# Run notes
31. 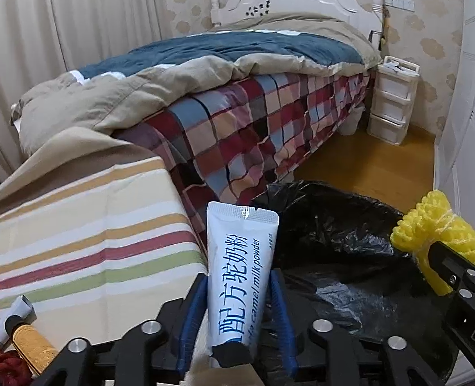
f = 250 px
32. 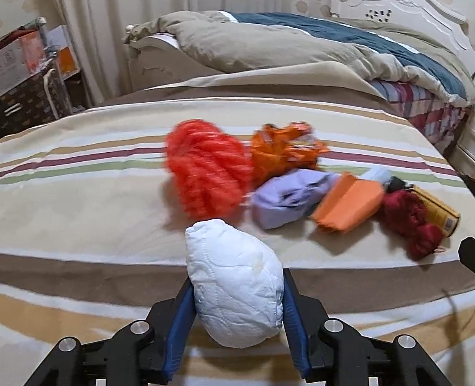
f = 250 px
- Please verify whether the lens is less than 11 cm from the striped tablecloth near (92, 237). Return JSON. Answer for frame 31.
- {"answer": false}
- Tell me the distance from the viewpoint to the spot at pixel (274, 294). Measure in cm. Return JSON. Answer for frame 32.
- {"answer_cm": 9.3}
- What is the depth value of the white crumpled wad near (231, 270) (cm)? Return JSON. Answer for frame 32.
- {"answer_cm": 9.4}
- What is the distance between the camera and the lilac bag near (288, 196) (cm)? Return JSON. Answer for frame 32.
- {"answer_cm": 15.9}
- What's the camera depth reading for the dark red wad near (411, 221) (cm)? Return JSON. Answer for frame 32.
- {"answer_cm": 14.3}
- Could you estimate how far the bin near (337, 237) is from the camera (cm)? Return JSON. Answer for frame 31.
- {"answer_cm": 30.0}
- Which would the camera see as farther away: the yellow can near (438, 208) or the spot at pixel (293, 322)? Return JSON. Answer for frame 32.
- {"answer": "yellow can near (438, 208)"}
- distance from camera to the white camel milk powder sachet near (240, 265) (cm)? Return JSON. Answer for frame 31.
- {"answer_cm": 10.1}
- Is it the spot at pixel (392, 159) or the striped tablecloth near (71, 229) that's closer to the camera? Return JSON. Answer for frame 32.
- {"answer": "striped tablecloth near (71, 229)"}
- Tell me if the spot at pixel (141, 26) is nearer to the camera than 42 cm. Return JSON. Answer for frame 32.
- {"answer": false}
